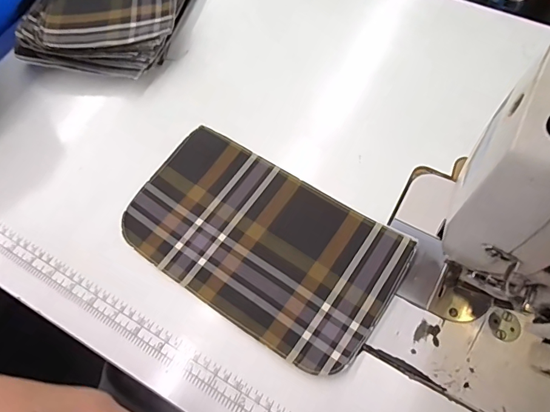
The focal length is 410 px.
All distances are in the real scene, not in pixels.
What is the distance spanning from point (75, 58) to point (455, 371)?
19.23 inches

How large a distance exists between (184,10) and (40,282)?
0.349m

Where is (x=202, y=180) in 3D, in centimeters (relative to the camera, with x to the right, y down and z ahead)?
(-7.2, -2.6, 40.9)

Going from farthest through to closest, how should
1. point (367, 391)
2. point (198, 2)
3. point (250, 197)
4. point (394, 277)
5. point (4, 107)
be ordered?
point (198, 2)
point (4, 107)
point (250, 197)
point (394, 277)
point (367, 391)

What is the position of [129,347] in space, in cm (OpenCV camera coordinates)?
(-12.3, 12.0, 34.7)

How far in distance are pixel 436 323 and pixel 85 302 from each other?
0.304 m

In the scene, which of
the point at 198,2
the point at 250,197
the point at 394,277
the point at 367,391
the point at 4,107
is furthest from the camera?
the point at 198,2

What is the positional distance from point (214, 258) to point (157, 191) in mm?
93

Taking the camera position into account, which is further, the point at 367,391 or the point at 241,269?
the point at 241,269

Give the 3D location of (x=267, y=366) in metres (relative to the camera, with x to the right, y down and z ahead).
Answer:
(-0.006, 0.130, 0.332)

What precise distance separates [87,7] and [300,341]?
442mm

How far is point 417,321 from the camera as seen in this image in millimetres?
341

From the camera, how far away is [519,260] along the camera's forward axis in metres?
0.198

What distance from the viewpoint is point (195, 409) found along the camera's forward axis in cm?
32.4

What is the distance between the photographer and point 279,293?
0.358 metres

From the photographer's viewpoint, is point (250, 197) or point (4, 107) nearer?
point (250, 197)

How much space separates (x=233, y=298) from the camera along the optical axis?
1.169 ft

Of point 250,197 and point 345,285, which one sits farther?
point 250,197

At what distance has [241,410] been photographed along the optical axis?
0.322 m

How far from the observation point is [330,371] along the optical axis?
12.74 inches

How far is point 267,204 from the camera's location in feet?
1.295

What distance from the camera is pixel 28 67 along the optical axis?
0.479 metres
